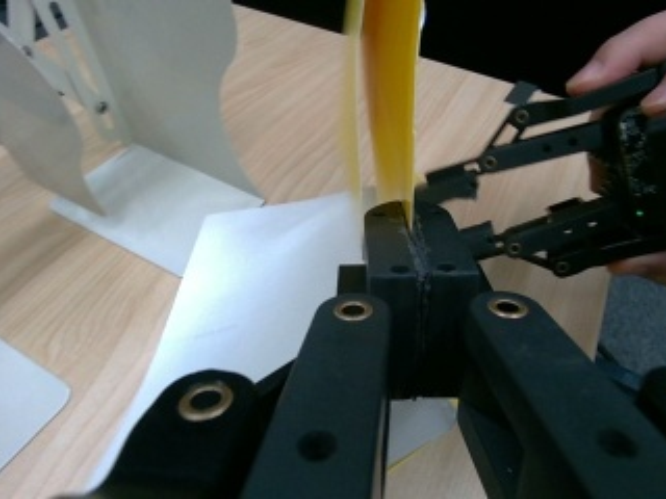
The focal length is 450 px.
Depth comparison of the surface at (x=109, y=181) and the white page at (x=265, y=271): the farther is the surface at (x=109, y=181).
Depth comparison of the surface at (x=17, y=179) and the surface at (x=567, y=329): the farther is the surface at (x=17, y=179).
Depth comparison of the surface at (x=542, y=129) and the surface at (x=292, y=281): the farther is the surface at (x=542, y=129).
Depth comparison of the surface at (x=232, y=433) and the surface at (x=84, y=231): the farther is the surface at (x=84, y=231).
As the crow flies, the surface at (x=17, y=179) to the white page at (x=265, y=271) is 21.5 centimetres.
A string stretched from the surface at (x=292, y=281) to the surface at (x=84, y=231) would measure 15.3 centimetres.
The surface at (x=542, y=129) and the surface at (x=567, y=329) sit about 20.5 centimetres from each other.
